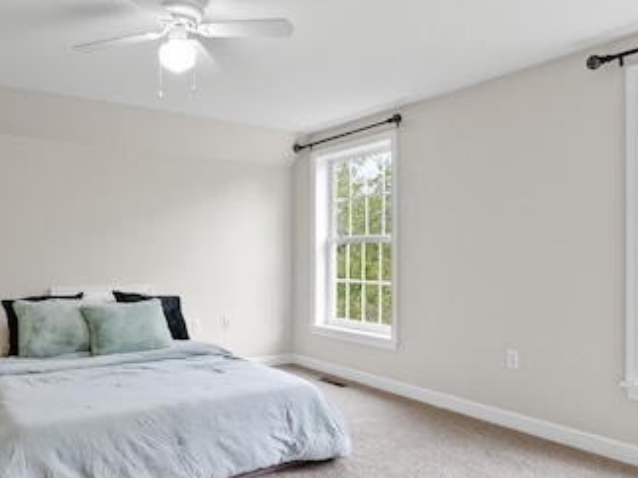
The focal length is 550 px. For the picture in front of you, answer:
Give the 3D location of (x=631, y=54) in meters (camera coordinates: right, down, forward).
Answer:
(1.63, -0.98, 3.30)

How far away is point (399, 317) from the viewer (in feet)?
14.9

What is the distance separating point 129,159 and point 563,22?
325 cm

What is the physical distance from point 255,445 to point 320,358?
259cm

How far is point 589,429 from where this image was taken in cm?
346

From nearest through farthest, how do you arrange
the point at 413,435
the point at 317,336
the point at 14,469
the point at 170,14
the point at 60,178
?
the point at 14,469
the point at 170,14
the point at 413,435
the point at 60,178
the point at 317,336

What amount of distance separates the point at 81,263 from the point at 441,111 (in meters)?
3.04

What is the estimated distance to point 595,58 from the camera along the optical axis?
343cm

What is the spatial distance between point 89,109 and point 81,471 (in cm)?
287

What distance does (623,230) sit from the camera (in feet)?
11.0

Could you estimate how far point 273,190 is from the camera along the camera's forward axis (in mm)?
5559

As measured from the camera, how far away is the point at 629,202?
3307 mm

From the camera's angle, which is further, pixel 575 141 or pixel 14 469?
pixel 575 141

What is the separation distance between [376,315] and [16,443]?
338 cm

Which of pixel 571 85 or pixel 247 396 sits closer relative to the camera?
pixel 247 396

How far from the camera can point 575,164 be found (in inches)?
140

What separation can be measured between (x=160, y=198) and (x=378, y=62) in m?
2.24

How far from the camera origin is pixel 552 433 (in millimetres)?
3604

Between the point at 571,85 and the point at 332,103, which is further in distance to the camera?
the point at 332,103

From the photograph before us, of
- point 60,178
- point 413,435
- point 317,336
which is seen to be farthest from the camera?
point 317,336

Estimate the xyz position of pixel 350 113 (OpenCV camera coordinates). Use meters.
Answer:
(0.23, -1.05, 4.81)

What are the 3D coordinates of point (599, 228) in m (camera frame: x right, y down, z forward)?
(1.56, -0.05, 3.45)

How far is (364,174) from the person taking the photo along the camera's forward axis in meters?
5.16
